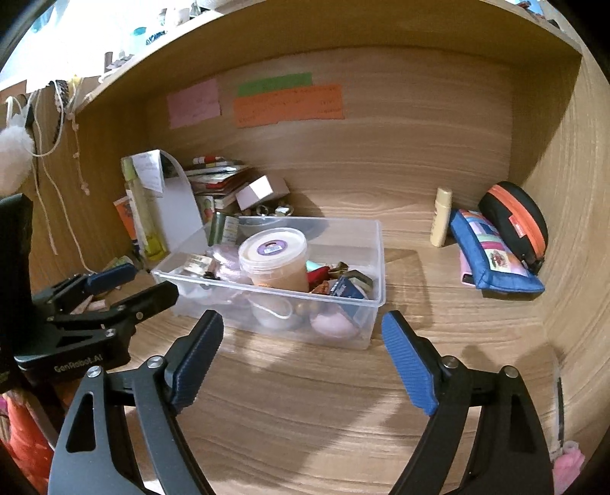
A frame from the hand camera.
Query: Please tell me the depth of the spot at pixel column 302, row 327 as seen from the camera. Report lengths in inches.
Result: 9 in
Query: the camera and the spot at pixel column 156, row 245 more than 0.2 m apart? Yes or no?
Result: Yes
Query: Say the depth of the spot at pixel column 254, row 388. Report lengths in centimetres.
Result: 19 cm
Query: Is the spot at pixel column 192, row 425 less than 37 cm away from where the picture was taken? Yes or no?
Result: Yes
